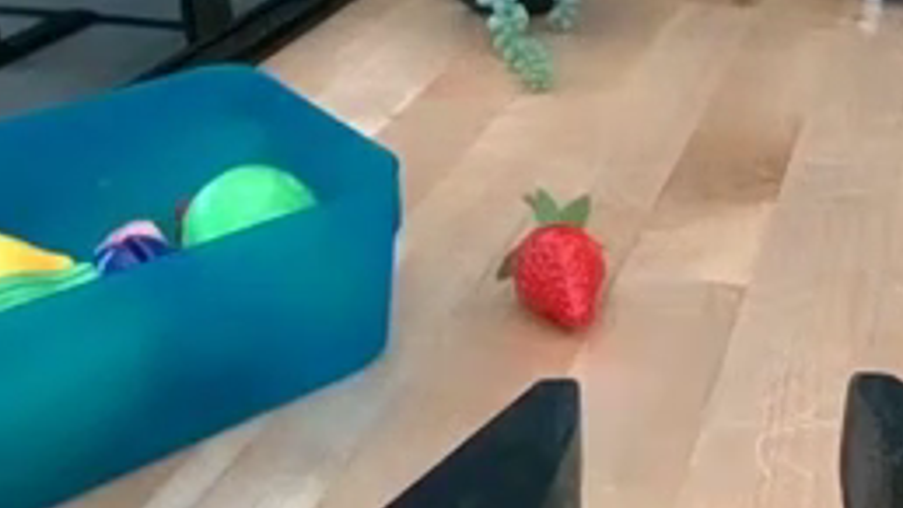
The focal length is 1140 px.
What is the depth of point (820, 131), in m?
0.519
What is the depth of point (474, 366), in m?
0.366
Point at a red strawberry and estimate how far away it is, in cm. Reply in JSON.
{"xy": [554, 264], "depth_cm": 37.8}
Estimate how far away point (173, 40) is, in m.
2.967
